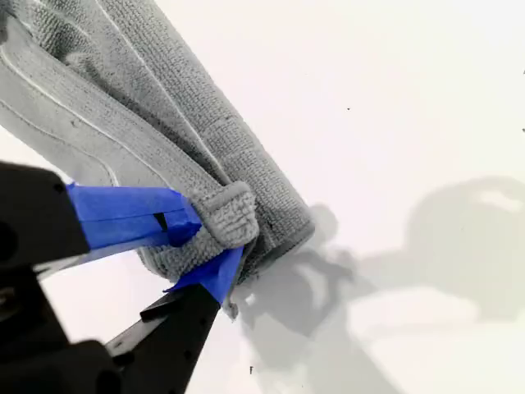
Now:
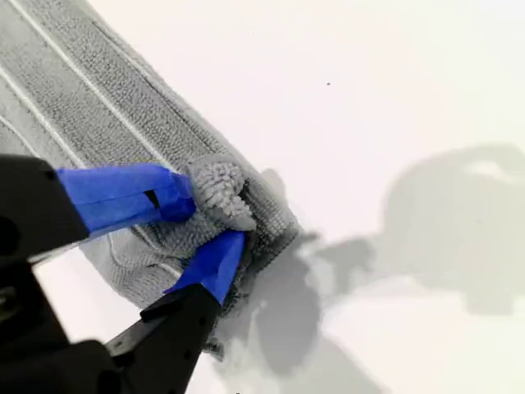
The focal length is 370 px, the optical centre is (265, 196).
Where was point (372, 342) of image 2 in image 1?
[373, 342]
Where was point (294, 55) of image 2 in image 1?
[324, 93]
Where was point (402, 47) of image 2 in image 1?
[414, 94]
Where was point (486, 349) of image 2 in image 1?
[471, 355]
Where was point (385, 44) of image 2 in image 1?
[400, 90]
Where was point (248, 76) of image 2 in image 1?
[283, 107]
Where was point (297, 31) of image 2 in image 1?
[327, 74]
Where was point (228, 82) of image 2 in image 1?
[265, 110]
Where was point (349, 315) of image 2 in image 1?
[355, 317]
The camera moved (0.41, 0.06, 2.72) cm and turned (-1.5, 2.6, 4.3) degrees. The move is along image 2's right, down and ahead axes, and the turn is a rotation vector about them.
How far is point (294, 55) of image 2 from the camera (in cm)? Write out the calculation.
In image 1: (324, 93)
Lens distortion: small
Without the rotation = (324, 93) rotated by (1.5, -2.6, -4.3) degrees = (299, 80)
Parallax in y = 80 - 55 = 25 px
Pixels from centre = 80 - 196 = -116 px
Depth = (focal length * move down - pixels from centre * move ahead) / parallax = (370 * 0.06 - (-116) * 2.72) / 25 = (22.2 - (-315.52)) / 25 = 337.72 / 25 = 13.5 cm
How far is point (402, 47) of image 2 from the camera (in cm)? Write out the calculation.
In image 1: (414, 94)
Lens distortion: small
Without the rotation = (414, 94) rotated by (1.5, -2.6, -4.3) degrees = (388, 75)
Parallax in y = 75 - 47 = 28 px
Pixels from centre = 75 - 196 = -121 px
Depth = (focal length * move down - pixels from centre * move ahead) / parallax = (370 * 0.06 - (-121) * 2.72) / 28 = (22.2 - (-329.12)) / 28 = 351.32 / 28 = 12.5 cm
